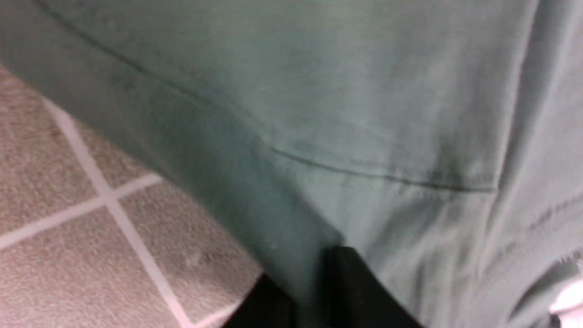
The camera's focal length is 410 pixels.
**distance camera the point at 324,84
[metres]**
I'd estimate 0.126 m.

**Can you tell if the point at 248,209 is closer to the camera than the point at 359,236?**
Yep.

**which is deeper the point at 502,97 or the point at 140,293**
Farther: the point at 502,97

